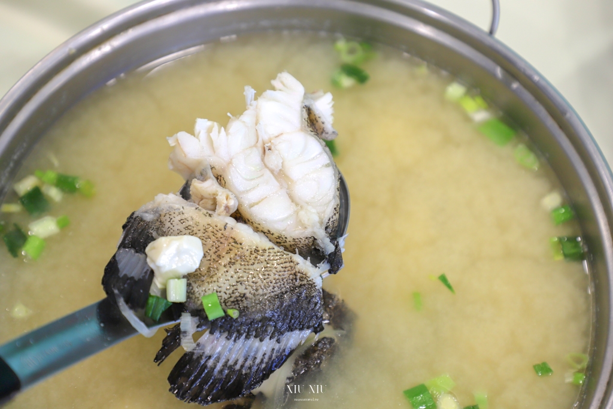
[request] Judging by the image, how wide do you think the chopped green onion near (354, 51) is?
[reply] 0.9 centimeters
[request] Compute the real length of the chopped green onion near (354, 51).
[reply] 1.7 centimeters
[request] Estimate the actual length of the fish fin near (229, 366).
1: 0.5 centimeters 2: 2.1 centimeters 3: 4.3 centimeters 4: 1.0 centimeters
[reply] 3
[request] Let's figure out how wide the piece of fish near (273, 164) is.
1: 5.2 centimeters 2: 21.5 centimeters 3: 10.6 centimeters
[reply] 1
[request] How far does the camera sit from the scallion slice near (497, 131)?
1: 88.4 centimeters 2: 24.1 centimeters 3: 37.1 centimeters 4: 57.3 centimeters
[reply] 2
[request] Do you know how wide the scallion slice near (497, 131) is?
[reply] 0.9 centimeters
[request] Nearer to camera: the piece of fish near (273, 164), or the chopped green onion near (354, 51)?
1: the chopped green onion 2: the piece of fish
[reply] 2
